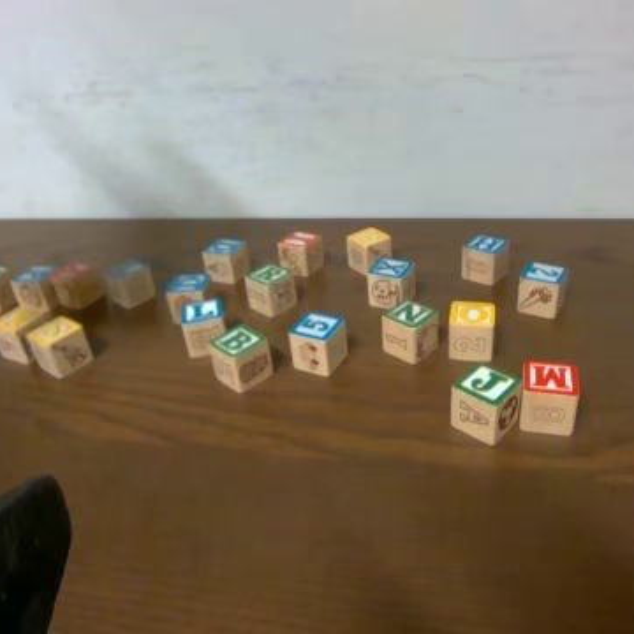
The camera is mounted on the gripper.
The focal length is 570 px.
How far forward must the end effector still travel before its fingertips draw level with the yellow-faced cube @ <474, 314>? 28.5 cm
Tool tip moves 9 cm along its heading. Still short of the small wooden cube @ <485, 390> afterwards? yes
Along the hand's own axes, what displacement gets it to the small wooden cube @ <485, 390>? 7.8 cm to the right, then 10.2 cm down, then 20.6 cm forward
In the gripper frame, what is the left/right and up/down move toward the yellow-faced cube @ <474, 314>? 8.7 cm to the right, then 9.1 cm down
